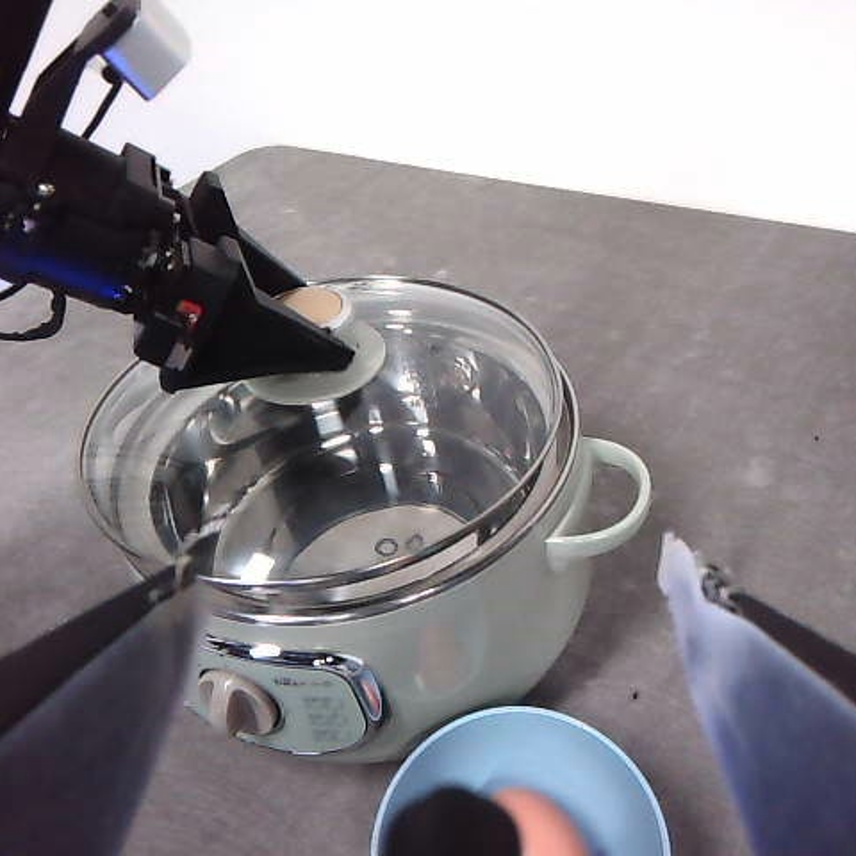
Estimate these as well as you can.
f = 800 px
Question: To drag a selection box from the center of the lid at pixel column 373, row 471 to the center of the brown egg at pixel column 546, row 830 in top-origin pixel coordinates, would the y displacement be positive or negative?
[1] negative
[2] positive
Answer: 2

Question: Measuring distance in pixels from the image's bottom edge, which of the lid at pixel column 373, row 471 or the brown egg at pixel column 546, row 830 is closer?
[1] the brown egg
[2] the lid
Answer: 1

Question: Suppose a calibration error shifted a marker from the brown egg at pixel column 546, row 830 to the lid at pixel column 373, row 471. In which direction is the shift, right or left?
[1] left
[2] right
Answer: 1

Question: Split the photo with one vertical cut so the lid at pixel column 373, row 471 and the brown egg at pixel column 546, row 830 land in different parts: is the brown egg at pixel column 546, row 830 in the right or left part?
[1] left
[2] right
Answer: 2

